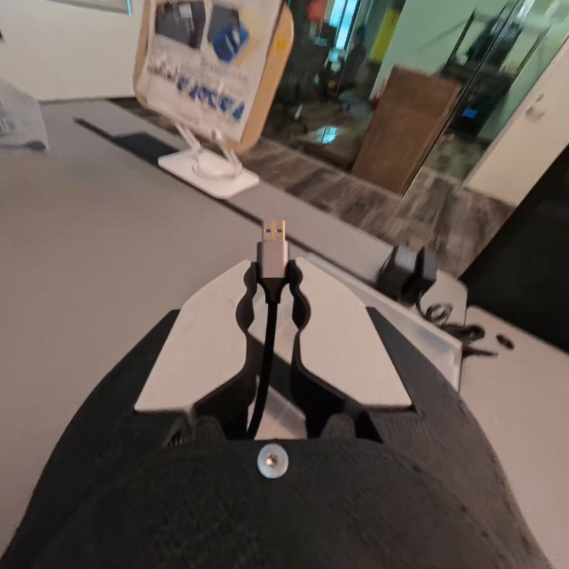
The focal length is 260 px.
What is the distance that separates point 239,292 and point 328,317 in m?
0.036

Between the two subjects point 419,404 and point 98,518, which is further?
point 419,404

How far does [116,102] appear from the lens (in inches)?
109.71

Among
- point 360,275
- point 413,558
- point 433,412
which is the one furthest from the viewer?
point 360,275

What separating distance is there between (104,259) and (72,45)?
10.805 ft

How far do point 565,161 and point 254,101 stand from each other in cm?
63.2

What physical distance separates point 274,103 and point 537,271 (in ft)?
14.085

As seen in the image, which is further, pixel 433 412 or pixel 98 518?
pixel 433 412

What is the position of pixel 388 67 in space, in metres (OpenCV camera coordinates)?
(1.829, -3.895, 4.646)

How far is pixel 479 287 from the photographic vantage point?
67.2 cm

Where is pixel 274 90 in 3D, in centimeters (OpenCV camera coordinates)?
(-2.0, -33.8, 44.5)

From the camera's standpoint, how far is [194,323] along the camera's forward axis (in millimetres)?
88

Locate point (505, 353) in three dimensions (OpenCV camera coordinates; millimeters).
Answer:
(410, 127, 506)

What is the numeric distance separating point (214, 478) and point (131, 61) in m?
3.999

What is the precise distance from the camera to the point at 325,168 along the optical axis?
278.9 cm

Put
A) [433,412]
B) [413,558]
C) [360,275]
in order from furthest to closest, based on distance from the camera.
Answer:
[360,275] > [433,412] > [413,558]

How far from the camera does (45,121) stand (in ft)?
2.156

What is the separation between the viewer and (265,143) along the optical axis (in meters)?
2.916

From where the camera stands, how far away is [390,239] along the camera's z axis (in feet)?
6.756

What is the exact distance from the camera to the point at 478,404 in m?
0.405

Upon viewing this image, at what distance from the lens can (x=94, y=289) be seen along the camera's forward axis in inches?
14.31

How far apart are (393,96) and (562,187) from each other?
87.11 inches
